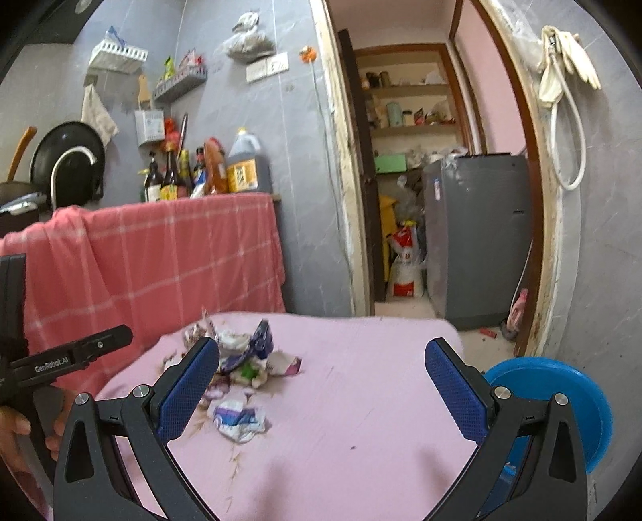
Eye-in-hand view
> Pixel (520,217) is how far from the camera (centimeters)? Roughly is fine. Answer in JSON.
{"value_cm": 85}
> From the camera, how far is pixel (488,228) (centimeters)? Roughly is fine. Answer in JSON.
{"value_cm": 92}
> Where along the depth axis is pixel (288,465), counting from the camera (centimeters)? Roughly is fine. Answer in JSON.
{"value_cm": 14}
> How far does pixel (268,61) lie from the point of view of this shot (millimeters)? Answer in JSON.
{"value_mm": 654}
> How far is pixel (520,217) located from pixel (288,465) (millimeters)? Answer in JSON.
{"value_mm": 1265}
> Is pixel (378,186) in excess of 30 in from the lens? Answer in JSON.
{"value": true}
